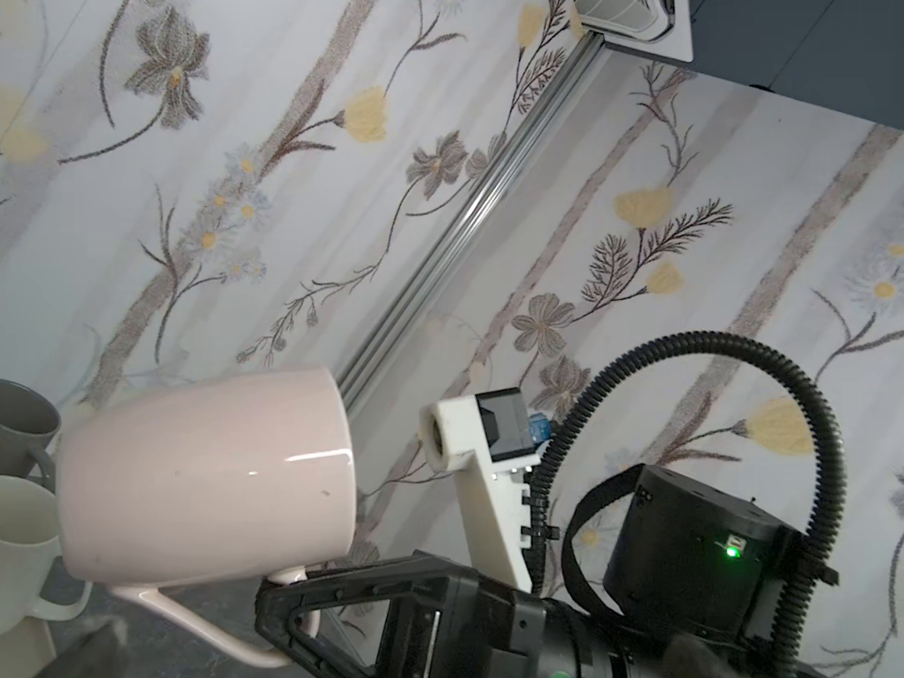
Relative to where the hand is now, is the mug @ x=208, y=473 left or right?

Easy: left.

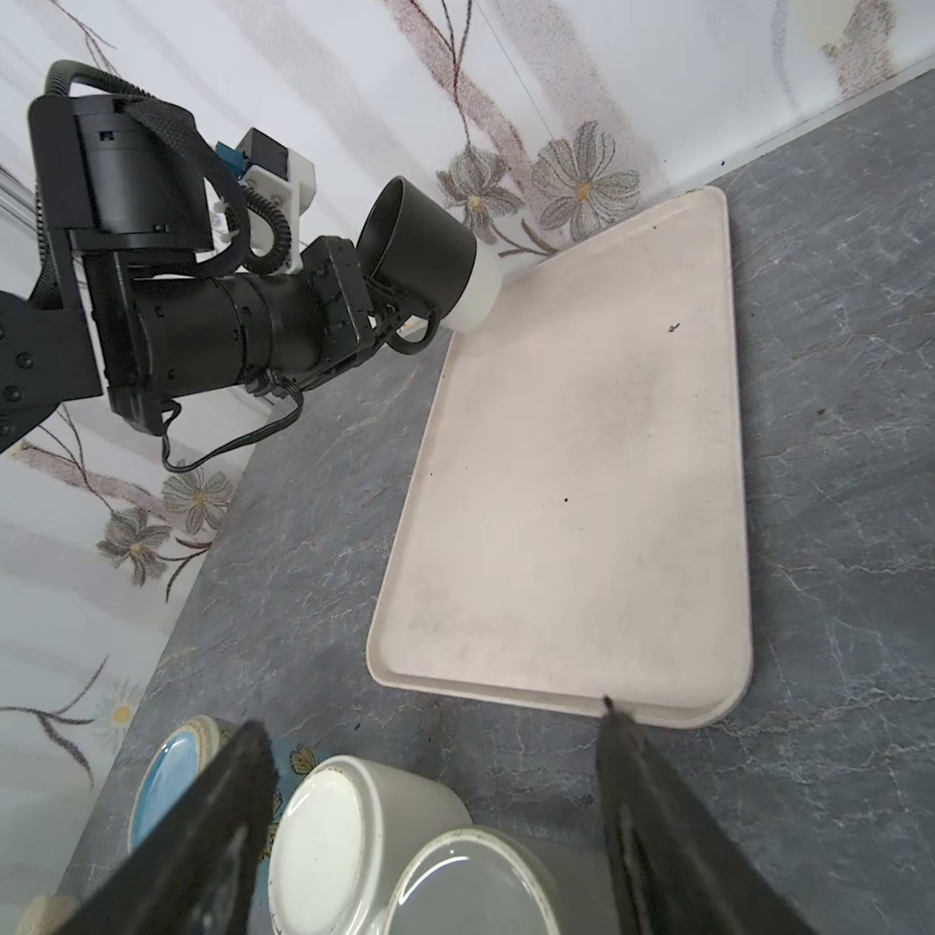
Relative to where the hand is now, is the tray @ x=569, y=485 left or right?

Easy: right.

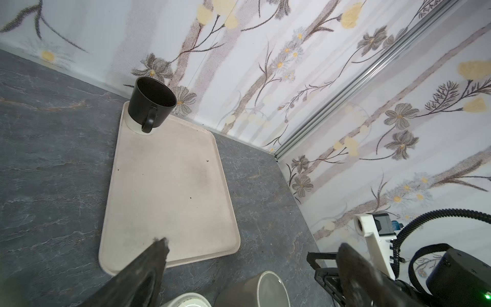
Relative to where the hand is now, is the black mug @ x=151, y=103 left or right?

Easy: left.

